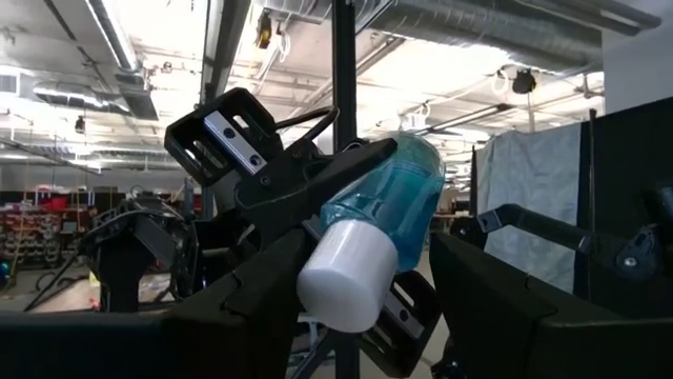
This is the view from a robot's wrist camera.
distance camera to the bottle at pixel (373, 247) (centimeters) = 9.4
